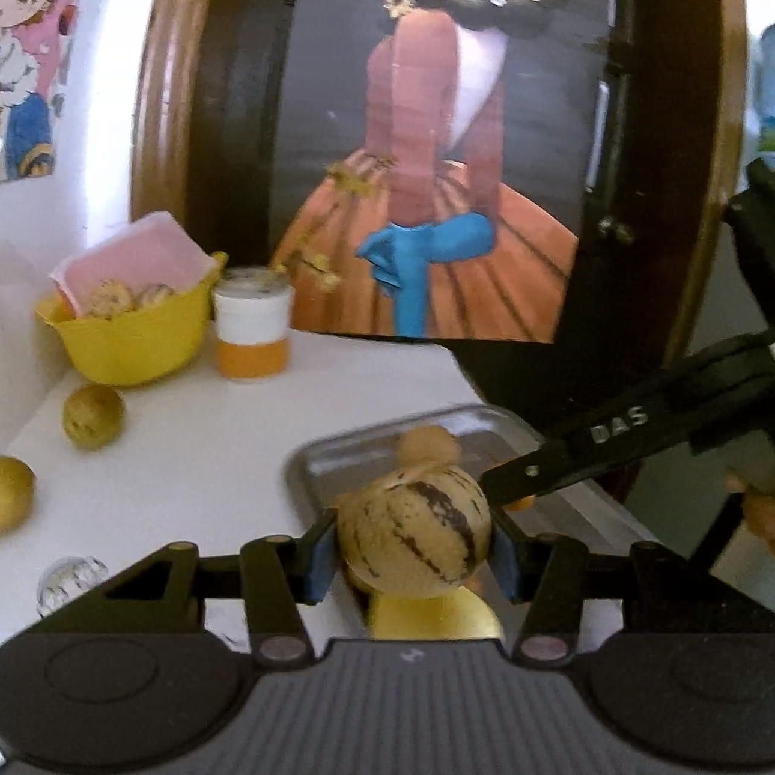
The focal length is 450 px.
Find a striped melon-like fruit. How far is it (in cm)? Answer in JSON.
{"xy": [414, 532], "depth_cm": 11.7}
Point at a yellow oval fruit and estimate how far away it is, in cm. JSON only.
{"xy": [425, 443], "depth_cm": 31.5}
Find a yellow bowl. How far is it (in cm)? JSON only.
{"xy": [134, 348], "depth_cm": 35.4}
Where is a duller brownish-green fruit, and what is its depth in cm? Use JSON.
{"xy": [94, 410], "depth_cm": 28.9}
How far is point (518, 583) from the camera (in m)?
0.10
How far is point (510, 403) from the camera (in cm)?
100.4
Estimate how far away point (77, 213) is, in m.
0.39
